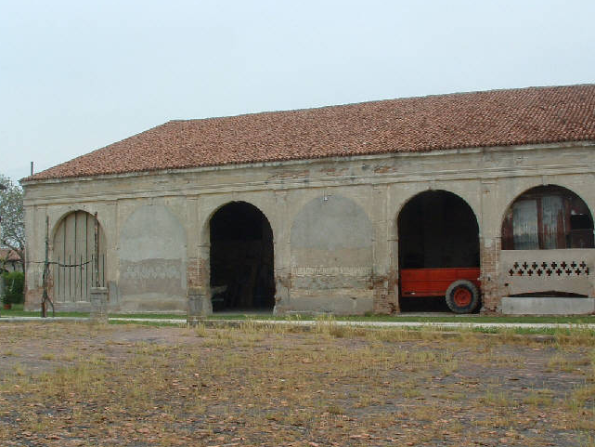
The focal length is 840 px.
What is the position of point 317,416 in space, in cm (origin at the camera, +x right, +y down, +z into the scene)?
(22, 209, 907)

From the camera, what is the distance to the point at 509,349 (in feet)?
50.1

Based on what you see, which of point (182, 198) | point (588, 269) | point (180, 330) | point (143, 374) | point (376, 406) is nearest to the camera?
point (376, 406)

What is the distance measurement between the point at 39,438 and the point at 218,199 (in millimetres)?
20109

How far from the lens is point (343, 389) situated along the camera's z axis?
10898mm

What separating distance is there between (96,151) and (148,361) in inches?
799

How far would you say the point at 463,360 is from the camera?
1377cm

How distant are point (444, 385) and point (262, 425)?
3.43m

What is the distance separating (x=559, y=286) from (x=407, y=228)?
7.72 meters

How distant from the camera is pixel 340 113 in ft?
101

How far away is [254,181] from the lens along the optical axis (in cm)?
2737

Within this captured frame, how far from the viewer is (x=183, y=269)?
2841 cm

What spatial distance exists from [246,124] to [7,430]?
80.2 ft

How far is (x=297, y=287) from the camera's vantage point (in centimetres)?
2686

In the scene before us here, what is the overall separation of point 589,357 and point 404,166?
12.8 meters

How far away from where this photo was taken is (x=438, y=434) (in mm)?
8195

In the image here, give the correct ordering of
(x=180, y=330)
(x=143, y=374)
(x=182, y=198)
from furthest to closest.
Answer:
(x=182, y=198)
(x=180, y=330)
(x=143, y=374)

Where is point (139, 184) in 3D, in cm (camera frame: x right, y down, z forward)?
(-543, -134, 2893)

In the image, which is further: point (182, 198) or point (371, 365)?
point (182, 198)

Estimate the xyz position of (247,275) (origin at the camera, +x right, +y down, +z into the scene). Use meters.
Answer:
(-2.00, 2.08, 33.49)

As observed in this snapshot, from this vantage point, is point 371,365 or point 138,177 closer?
point 371,365

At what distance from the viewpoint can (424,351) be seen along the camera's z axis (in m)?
15.0

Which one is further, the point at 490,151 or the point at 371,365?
the point at 490,151
